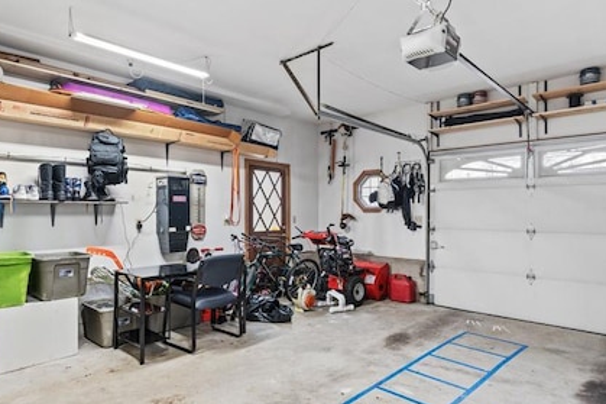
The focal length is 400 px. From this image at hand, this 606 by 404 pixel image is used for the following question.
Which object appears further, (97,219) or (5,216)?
(97,219)

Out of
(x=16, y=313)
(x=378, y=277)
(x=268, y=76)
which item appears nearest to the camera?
(x=16, y=313)

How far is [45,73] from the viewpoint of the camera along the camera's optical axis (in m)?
4.19

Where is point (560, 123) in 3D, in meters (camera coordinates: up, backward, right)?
(1.03, -5.40, 3.38)

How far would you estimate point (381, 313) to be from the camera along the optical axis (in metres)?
5.75

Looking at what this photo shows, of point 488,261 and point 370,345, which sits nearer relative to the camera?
point 370,345

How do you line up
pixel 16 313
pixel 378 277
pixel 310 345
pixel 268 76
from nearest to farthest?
pixel 16 313 < pixel 310 345 < pixel 268 76 < pixel 378 277

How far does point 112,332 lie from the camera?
4087 mm

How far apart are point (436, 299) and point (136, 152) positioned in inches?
194

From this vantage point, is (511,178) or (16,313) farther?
(511,178)

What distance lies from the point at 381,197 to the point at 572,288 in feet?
9.49

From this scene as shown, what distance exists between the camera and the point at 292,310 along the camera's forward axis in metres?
5.59

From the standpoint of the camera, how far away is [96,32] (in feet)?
12.8

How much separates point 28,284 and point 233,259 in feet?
6.47

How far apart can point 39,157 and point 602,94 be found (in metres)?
6.67

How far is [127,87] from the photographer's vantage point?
4996 millimetres

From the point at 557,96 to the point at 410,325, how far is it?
3.51 m

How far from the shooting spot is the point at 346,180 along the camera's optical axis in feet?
25.2

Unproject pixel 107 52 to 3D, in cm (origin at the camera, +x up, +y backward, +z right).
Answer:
(163, -434, -215)

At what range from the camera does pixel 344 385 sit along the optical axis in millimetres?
3324

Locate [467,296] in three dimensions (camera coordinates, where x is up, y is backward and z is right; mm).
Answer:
(-1407, -6084, 2452)

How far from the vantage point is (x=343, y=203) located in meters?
7.69

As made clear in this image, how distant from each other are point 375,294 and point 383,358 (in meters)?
2.62
